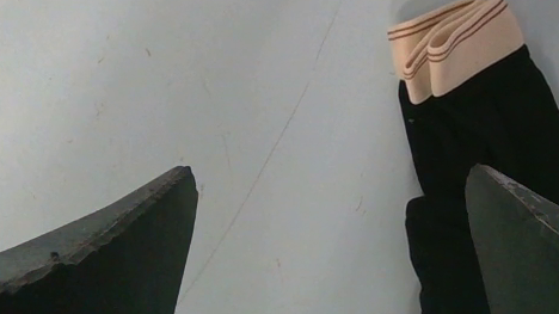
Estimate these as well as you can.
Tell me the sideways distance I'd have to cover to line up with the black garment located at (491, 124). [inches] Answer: right by 3.6in
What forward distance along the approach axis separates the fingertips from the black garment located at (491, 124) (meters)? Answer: 0.102m
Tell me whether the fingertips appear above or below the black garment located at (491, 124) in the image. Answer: below
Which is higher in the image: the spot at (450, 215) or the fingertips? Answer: the fingertips
